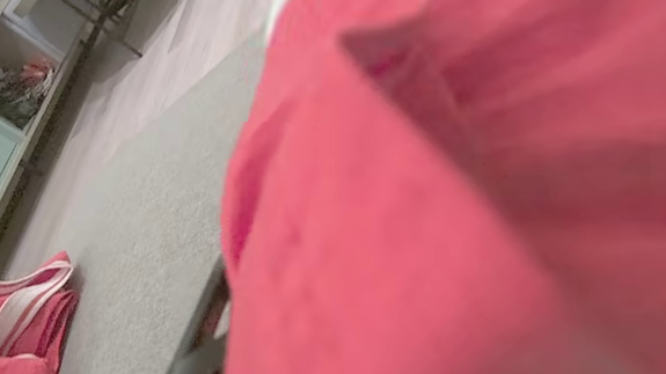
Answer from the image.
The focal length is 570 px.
The 3D distance between pixel [92, 52] and pixel [218, 151] comes to 3.00 m.
Relative to the camera, pixel [50, 191] sits at a depth of 2.15 m.
The estimated depth of pixel [92, 52] from the camera is 2.98 m.
From the viewpoint of this photo, pixel [169, 7] is 2.28 m away.
